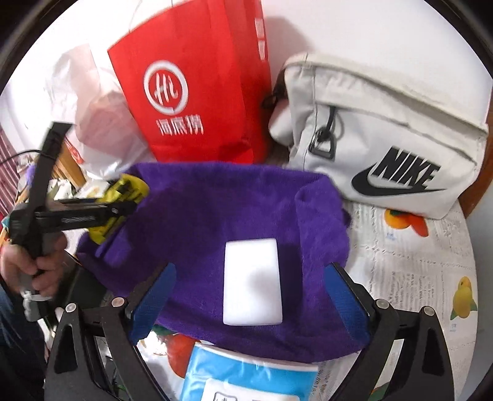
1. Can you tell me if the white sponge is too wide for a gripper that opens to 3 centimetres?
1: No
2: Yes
2
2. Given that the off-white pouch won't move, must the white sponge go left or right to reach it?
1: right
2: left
1
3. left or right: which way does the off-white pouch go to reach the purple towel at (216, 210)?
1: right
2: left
2
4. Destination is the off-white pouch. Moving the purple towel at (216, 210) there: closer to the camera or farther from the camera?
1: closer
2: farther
1
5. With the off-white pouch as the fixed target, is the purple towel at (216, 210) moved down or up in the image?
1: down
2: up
2
